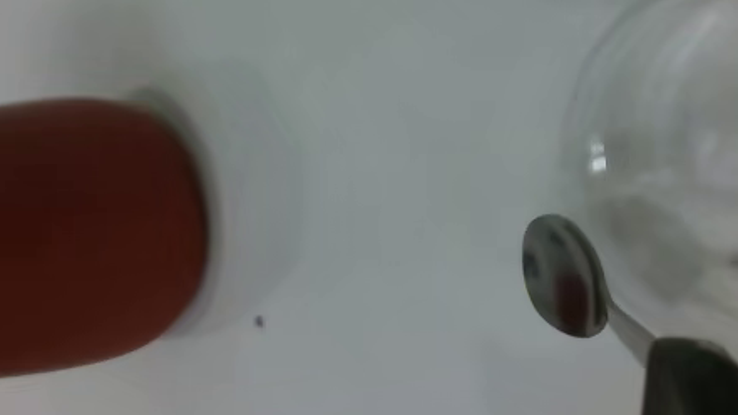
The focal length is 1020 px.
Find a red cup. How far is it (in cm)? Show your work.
Position in the image: (37, 228)
Opposite edges: (18, 106), (56, 369)
Size in the image = sqrt((56 - 18)^2 + (369 - 106)^2) = 266 px
Real size ≈ 8.5 cm
Depth = focal length * real size / size in the image = 1020 * 8.5 / 266 = 32.6 cm
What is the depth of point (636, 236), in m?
0.23
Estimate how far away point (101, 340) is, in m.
0.33
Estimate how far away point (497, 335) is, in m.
0.26
